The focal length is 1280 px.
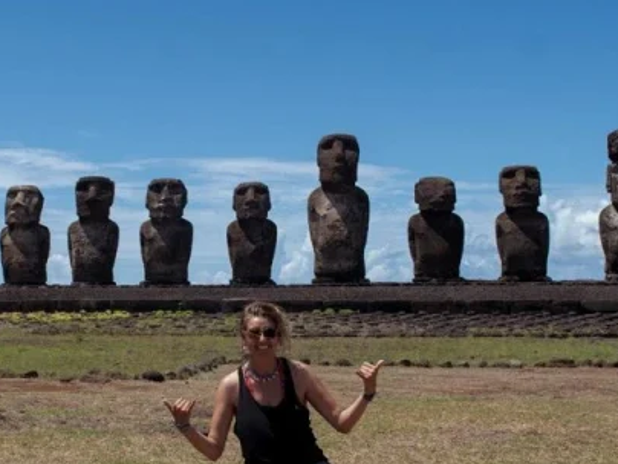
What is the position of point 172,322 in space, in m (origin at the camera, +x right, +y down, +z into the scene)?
(-2.64, 1.74, 24.51)

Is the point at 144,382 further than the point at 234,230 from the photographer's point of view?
No

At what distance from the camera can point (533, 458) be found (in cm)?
787

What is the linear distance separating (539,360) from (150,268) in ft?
55.5

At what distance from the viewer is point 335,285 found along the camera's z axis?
28.0 m

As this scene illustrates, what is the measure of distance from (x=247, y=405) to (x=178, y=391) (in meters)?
6.71

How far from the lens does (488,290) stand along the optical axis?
86.6 ft

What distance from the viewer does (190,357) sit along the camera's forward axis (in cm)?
1643

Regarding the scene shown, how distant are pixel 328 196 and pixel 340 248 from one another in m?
1.27

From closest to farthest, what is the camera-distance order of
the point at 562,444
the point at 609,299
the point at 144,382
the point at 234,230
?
1. the point at 562,444
2. the point at 144,382
3. the point at 609,299
4. the point at 234,230

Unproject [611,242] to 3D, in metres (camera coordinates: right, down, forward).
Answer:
(6.50, 0.24, 28.13)

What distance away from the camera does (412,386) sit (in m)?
12.7

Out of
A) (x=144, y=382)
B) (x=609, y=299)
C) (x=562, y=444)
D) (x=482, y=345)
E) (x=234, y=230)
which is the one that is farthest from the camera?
(x=234, y=230)

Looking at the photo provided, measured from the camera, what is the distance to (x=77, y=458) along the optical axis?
7764mm

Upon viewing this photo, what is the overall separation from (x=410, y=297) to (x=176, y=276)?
7400mm

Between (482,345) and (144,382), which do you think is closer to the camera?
(144,382)

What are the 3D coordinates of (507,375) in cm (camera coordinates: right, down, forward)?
(214, 156, 1394)

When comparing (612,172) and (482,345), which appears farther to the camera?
(612,172)

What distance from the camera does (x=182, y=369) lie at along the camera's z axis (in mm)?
14220

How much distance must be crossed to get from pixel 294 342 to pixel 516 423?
985 cm

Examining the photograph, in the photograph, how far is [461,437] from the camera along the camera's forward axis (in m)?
8.80

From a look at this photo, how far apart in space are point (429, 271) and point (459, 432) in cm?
1999

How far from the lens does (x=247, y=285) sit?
2940 centimetres
